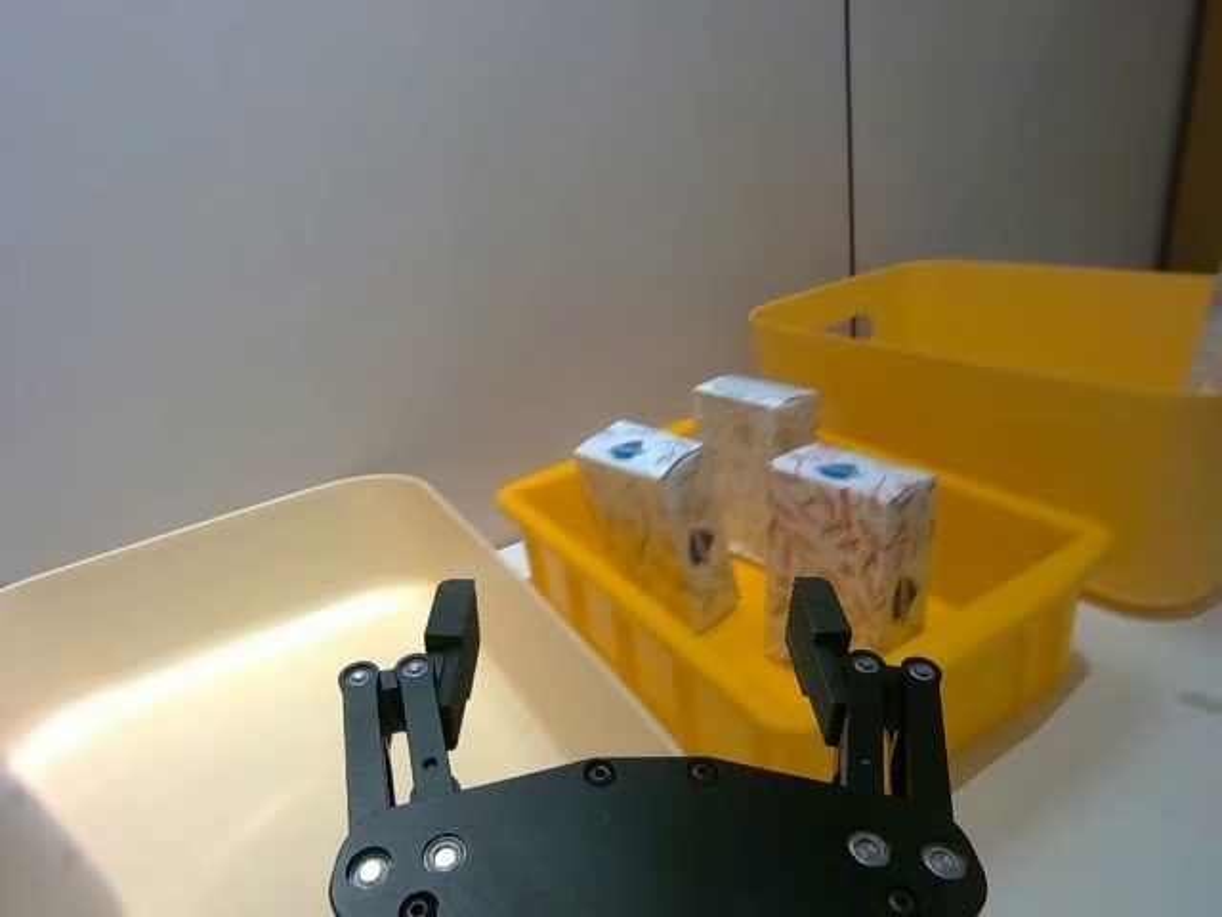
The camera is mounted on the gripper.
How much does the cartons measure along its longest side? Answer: around 0.112 m
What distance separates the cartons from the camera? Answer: around 0.352 m
